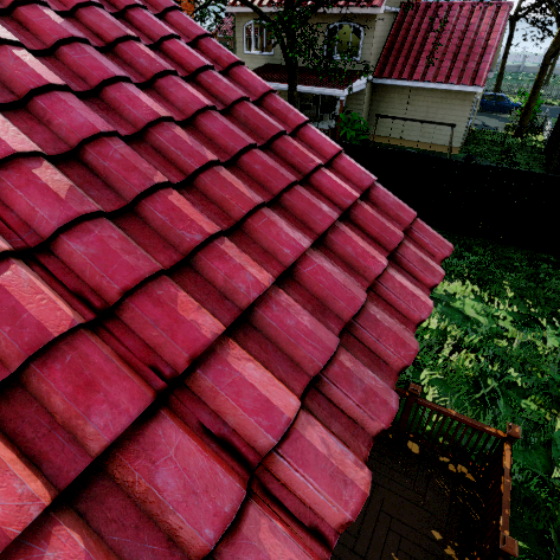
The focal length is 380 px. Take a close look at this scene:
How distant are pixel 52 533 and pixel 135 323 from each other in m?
0.87

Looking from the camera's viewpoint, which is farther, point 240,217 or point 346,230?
point 346,230

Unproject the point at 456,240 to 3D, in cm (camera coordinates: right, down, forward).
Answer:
(536, -122, 1170)

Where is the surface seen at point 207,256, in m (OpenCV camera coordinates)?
(-0.45, -0.15, 2.30)

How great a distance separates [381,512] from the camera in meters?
4.75

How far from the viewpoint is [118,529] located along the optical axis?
4.76 feet

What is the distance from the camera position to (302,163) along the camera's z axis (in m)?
3.48

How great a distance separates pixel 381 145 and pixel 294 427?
69.8 ft

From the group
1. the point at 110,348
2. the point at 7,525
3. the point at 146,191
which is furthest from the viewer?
the point at 146,191

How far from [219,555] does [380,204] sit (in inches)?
128

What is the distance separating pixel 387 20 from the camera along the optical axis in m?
18.8

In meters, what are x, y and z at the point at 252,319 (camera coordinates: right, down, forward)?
(-0.17, 0.23, 2.28)

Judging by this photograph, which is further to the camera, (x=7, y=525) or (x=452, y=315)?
(x=452, y=315)

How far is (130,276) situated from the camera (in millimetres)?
1926

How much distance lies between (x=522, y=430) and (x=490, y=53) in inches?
707

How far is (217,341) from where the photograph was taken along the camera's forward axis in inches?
79.0

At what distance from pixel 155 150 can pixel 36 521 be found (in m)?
2.26

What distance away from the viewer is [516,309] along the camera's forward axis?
9279 millimetres

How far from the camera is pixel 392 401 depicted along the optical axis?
2.34 metres

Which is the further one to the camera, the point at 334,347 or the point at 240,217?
the point at 240,217

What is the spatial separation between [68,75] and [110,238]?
161 cm

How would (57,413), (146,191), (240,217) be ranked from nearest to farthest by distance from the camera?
(57,413) → (146,191) → (240,217)

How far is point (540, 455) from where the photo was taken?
20.7 feet
